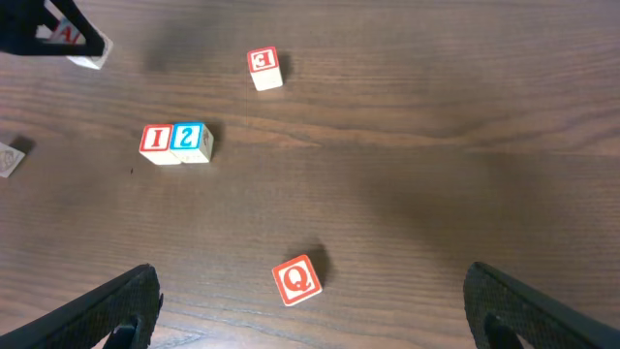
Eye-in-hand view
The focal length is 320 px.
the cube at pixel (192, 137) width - 3.8 cm
